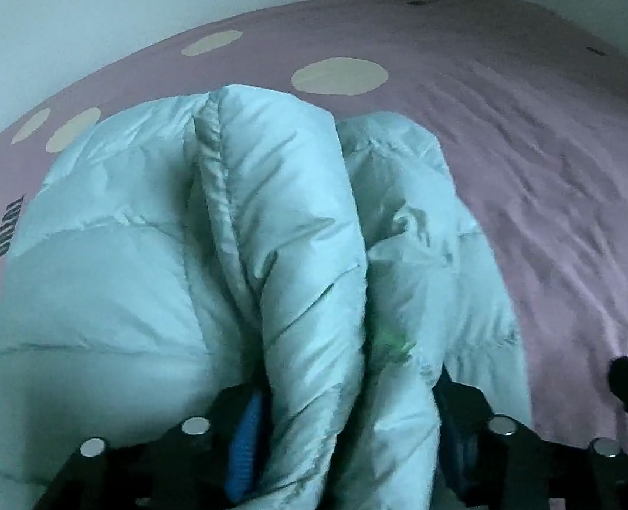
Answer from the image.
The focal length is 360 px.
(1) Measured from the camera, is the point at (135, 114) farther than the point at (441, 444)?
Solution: Yes
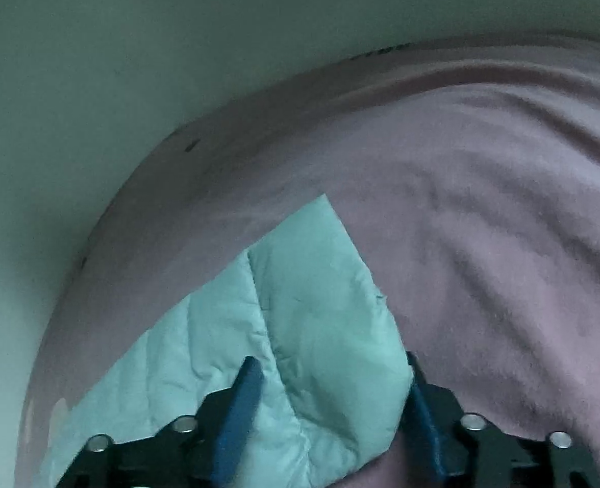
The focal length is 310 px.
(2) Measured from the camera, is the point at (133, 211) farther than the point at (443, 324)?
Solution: Yes
